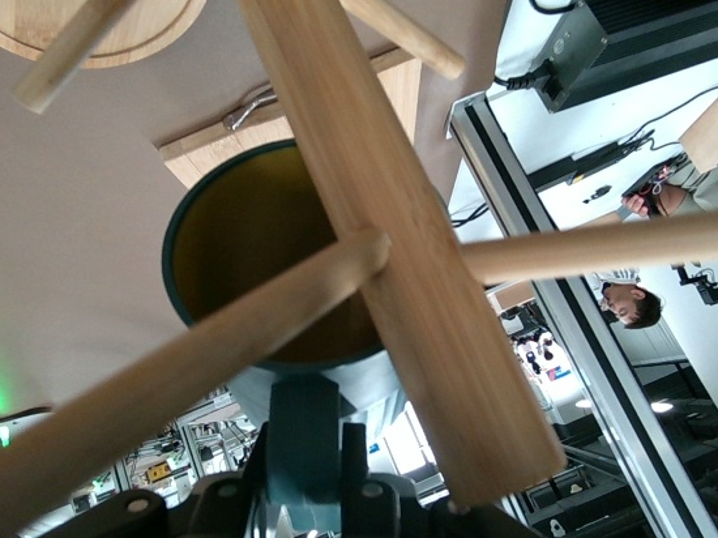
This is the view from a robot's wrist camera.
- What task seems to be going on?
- Handling a cup near a wooden rack
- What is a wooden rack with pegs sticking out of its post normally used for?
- It is normally used for hanging cups or mugs.
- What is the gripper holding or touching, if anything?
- A cup, it appears
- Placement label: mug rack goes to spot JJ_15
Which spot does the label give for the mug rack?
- The label gives spot JJ_15 for the mug rack.
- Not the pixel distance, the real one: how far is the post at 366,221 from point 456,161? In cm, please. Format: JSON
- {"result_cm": 65.1}
